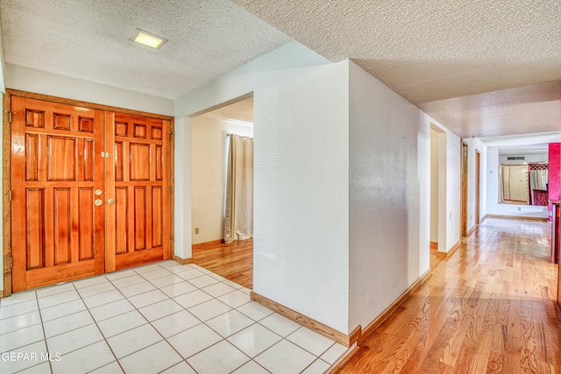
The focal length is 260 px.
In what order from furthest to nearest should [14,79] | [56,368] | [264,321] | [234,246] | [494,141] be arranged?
1. [494,141]
2. [234,246]
3. [14,79]
4. [264,321]
5. [56,368]

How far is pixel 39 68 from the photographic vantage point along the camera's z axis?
2797 millimetres

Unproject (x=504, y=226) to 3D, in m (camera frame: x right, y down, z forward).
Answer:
(6.03, 1.06, 6.99)

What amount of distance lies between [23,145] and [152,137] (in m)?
1.33

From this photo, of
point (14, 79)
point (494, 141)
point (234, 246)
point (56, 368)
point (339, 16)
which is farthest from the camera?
point (494, 141)

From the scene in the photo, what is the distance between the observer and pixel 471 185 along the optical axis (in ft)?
19.4

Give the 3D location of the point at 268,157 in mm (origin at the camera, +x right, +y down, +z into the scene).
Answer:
(-110, -277, 2416)

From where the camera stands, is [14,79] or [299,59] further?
[14,79]

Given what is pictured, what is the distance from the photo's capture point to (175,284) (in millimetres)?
3002

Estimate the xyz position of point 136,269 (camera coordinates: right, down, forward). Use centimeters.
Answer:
(-194, 111, 349)

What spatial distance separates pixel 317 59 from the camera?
6.58ft

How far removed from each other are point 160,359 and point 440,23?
262 cm

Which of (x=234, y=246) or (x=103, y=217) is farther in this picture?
(x=234, y=246)

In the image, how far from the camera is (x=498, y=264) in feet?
12.6

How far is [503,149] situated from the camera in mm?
8836

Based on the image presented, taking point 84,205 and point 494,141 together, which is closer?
point 84,205

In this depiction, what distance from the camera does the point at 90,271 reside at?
3.20 m

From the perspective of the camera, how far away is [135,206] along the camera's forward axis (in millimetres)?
3531

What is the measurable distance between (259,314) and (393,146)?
1.98 metres

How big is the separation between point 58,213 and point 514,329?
464 cm

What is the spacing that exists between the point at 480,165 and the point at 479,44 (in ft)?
23.9

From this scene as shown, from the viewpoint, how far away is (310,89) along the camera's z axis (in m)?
2.06

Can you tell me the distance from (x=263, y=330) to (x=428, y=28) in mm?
2310
